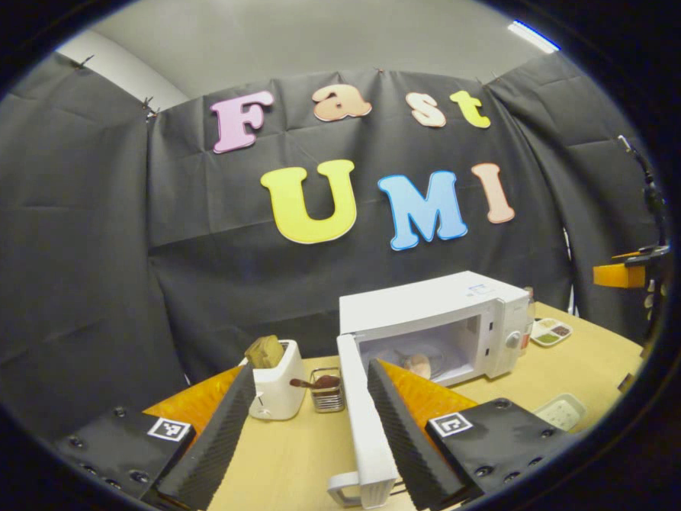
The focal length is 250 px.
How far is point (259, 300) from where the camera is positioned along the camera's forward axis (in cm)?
79.9

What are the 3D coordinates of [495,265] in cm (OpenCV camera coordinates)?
(69.8, 4.5, 93.2)

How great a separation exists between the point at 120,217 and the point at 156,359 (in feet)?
1.908

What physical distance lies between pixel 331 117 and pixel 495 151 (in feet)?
2.788

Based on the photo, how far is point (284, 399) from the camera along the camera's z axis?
461 millimetres

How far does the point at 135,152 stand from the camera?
66.1 centimetres

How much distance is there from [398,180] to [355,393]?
2.844 ft

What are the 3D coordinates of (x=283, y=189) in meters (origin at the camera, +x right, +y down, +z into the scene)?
(-0.206, -0.278, 0.851)

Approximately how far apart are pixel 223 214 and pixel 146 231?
319mm

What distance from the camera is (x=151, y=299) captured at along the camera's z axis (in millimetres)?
644

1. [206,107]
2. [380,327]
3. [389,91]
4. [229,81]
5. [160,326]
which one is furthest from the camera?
[229,81]

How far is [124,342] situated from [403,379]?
0.815m

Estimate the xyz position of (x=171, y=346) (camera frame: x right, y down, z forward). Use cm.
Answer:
(-59.9, 38.3, 67.2)

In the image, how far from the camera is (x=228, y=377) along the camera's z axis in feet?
0.368

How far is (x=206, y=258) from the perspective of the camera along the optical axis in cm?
76.4

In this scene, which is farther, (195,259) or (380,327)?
(195,259)

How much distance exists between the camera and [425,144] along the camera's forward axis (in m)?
0.941

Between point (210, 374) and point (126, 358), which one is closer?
point (126, 358)

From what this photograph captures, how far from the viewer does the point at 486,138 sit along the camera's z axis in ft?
3.194

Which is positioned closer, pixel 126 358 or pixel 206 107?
pixel 126 358

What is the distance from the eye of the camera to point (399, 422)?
7.7 cm

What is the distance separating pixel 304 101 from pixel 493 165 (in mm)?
965

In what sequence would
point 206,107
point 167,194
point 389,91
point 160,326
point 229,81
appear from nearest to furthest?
point 160,326, point 167,194, point 206,107, point 389,91, point 229,81
